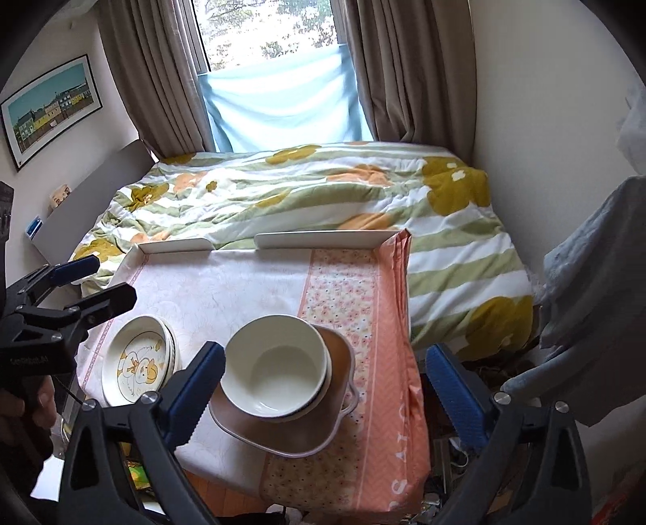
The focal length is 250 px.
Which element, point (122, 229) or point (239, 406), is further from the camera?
point (122, 229)

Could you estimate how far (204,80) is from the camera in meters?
1.134

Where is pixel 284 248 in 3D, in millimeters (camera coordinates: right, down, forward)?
(-72, -48, 448)

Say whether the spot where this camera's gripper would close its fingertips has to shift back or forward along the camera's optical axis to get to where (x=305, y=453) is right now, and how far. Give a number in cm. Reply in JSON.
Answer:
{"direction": "forward", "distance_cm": 5.0}

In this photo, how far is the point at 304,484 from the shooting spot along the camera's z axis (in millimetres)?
200

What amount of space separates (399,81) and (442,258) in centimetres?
102.2

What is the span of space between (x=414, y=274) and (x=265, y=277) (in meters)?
0.363

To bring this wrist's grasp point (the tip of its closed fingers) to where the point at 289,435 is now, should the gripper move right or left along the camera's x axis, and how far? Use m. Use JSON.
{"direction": "left", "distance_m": 0.034}

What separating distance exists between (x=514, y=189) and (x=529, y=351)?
0.694m

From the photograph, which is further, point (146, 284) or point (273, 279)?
point (146, 284)

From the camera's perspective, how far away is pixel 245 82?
1.166 meters

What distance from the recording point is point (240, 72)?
1114mm

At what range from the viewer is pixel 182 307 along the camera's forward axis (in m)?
0.398

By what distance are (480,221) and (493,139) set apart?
68.9 centimetres

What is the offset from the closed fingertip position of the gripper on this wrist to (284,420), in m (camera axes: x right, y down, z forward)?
(-0.037, 0.098, 0.069)

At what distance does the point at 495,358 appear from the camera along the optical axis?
0.542 m

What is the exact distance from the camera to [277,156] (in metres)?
1.149

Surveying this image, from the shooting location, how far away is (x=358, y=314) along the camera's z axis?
0.341 metres

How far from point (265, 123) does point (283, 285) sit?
143.6cm

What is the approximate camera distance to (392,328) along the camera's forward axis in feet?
1.039

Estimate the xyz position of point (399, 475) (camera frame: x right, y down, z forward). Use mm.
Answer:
(82, 214, 191)

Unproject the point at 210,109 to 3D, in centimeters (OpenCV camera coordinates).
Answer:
(-77.8, -114.4, 129.5)

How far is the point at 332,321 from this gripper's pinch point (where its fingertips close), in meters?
0.213

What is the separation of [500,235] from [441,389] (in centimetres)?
68.9

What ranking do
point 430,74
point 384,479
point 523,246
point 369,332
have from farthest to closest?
point 430,74 → point 523,246 → point 369,332 → point 384,479

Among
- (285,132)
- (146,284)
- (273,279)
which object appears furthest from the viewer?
(285,132)

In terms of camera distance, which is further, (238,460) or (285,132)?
(285,132)
